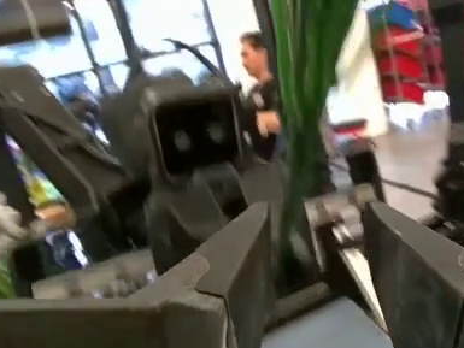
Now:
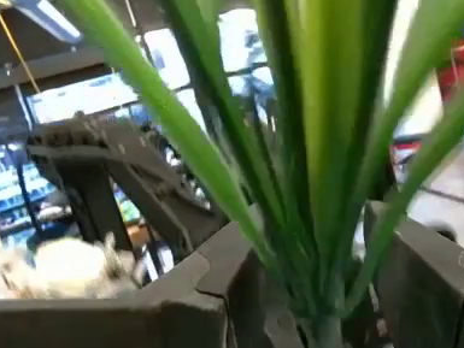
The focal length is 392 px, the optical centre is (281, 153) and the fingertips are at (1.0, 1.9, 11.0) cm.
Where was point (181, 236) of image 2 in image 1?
[87, 195]
